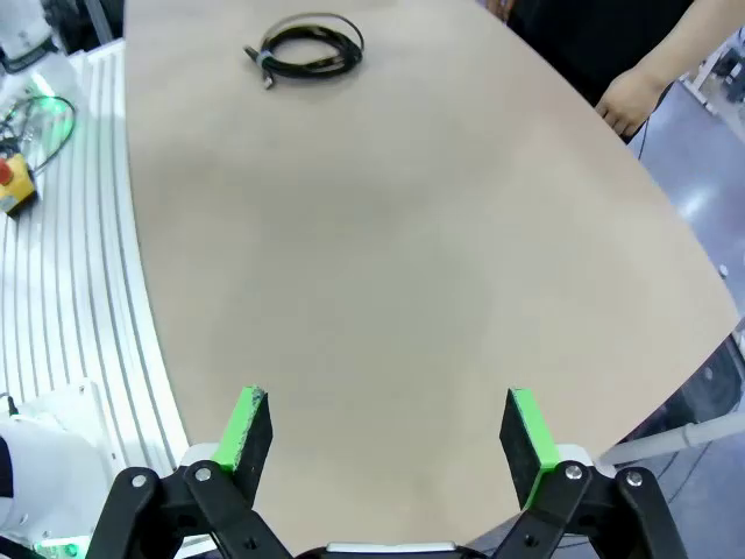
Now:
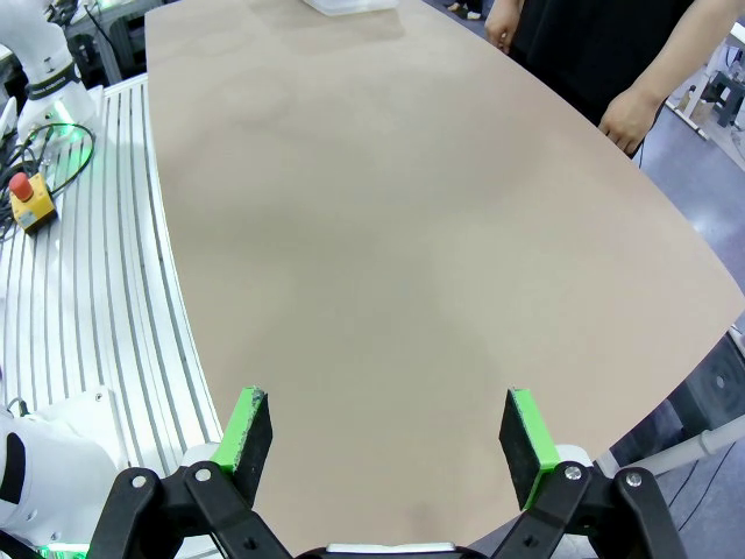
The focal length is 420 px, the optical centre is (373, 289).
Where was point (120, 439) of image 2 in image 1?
[104, 432]
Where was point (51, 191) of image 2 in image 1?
[32, 170]
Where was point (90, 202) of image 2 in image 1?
[70, 180]
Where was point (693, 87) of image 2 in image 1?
[703, 62]
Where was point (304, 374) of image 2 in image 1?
[273, 389]
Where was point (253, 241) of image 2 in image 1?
[224, 242]
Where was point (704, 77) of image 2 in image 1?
[716, 53]
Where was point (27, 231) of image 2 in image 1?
[9, 214]
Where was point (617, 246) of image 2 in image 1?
[610, 252]
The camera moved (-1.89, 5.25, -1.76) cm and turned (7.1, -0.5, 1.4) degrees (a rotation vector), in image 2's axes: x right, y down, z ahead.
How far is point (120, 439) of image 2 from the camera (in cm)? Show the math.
Same point in image 1: (104, 432)
Lens distortion: too large to triangulate
Depth ≈ 40.5 cm
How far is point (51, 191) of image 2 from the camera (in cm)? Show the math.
Same point in image 1: (32, 170)
Lens distortion: too large to triangulate
Depth ≈ 62.4 cm
